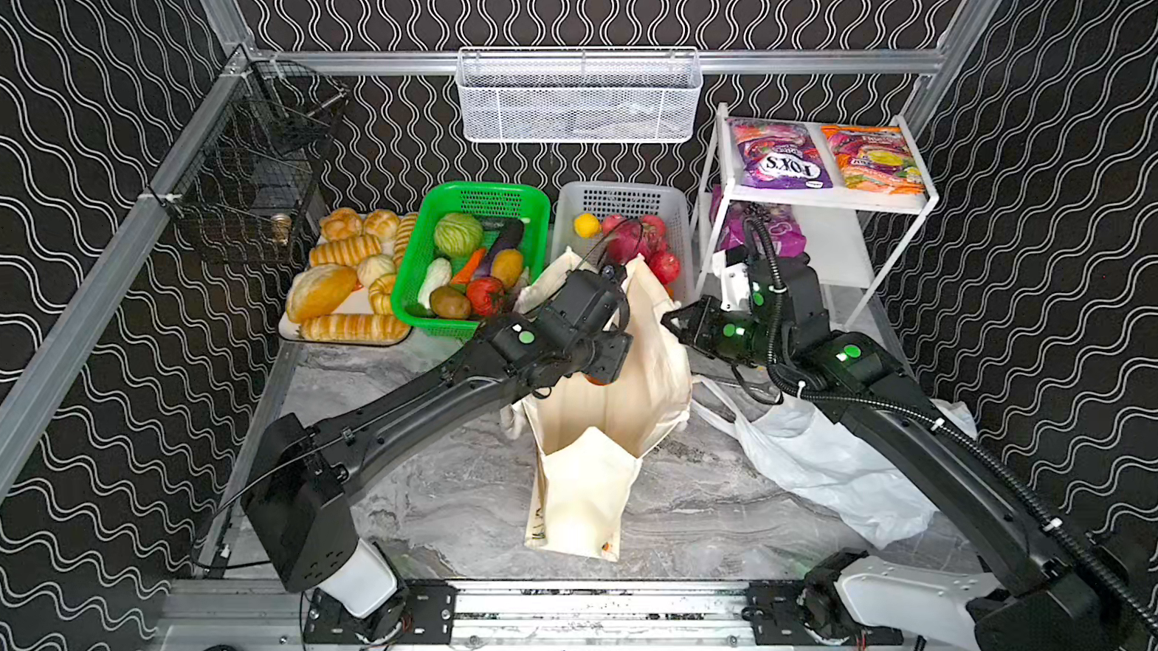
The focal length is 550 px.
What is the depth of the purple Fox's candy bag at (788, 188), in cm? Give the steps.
Endpoints: (743, 188), (833, 187)
Real size ≈ 13.2 cm
Size in the image = √((833 - 743)² + (188 - 187)²) = 90 px
Distance = focal length · real size / size in the image = 550 · 13.2 / 90 = 80.7 cm
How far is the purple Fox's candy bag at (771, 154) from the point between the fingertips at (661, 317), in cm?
29.4
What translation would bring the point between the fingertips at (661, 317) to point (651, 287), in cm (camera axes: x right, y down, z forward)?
-1.0, -4.2, 2.7
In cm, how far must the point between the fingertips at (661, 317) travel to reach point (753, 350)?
16.3
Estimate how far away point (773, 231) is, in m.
0.911
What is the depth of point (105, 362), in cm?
66.8
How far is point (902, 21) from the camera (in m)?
0.916
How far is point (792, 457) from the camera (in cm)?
85.5
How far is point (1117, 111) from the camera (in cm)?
64.9
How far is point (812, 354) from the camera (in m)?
0.542
